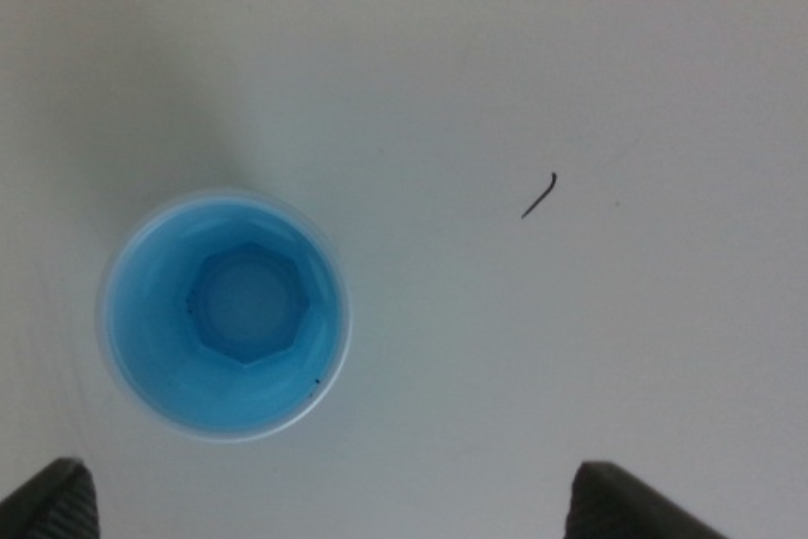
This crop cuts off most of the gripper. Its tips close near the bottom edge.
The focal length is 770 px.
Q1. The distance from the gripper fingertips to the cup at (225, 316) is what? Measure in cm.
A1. Approx. 19 cm

